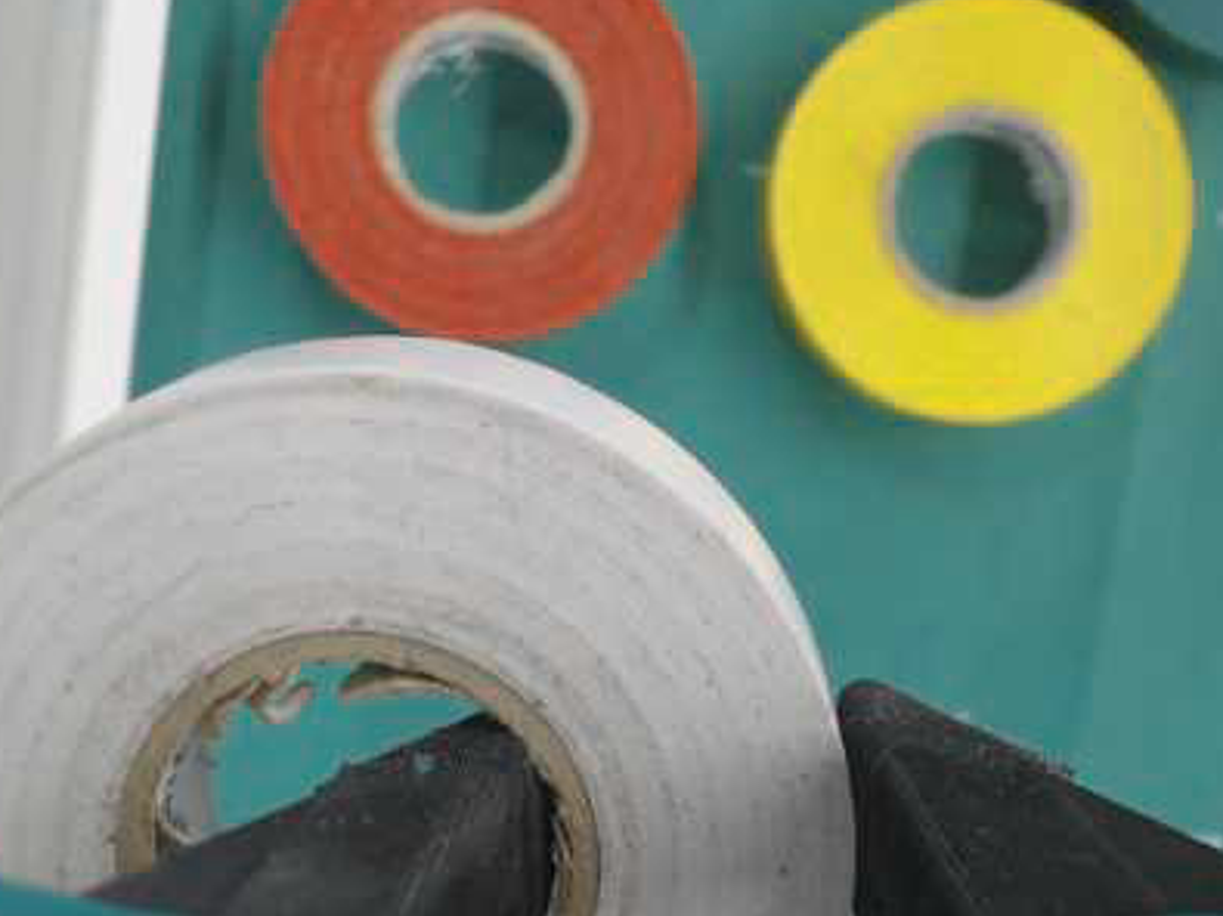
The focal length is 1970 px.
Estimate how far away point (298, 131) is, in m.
0.341
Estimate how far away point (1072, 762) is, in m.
0.385
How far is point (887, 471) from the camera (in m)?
0.376
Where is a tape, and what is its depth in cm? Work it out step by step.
Location: (989, 63)
Endpoints: (769, 207), (1193, 207)
Span in the image = 1193 - 769 = 424 px
Actual span ≈ 7.7 cm
Distance from the camera = focal length × actual span / span in the image = 1970 × 7.7 / 424 = 35.8 cm
